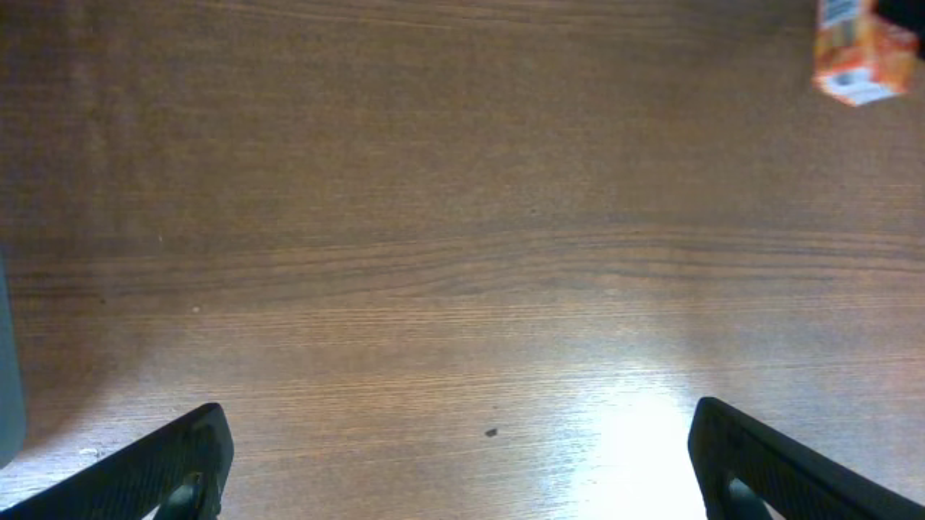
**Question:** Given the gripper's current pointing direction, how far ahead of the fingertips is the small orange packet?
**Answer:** 21.3 cm

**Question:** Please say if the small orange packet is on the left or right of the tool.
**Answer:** right

